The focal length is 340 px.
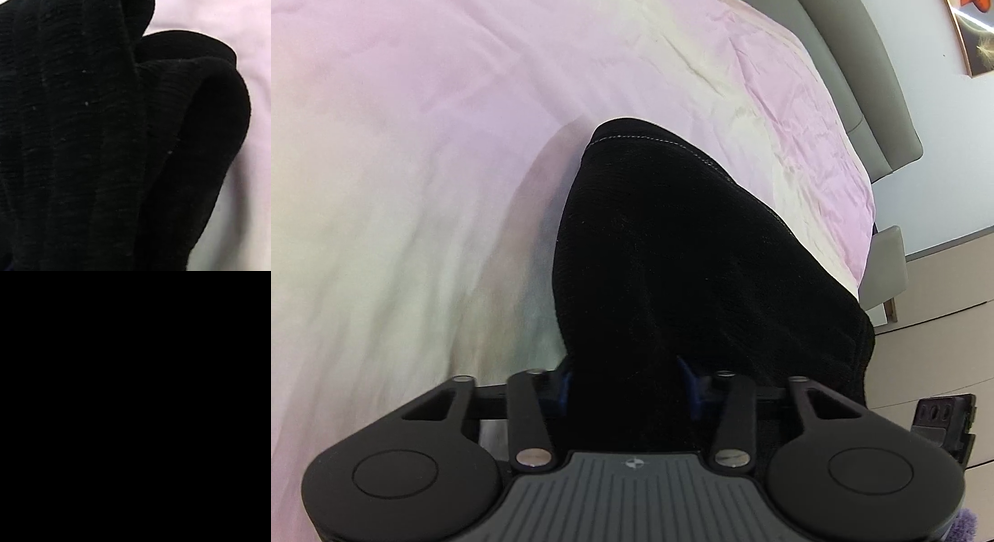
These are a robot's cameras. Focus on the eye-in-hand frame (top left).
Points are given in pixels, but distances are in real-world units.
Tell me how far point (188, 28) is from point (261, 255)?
0.140m

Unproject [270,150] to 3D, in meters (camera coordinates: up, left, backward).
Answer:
(-0.006, -0.068, -0.163)

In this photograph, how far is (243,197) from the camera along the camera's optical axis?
0.522 ft

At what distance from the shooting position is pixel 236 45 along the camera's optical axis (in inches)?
7.53

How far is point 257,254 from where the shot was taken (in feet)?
0.479

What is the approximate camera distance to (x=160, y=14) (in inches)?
8.71

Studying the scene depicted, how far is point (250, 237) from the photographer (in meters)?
0.151

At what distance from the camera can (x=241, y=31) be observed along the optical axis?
0.635ft

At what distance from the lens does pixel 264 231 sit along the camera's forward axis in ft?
0.490

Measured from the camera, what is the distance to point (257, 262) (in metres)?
0.145

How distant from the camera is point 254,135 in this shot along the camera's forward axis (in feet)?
0.554

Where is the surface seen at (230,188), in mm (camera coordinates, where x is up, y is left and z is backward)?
(-25, -47, -163)

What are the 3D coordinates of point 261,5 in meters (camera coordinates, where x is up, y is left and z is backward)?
(0.084, -0.081, -0.197)
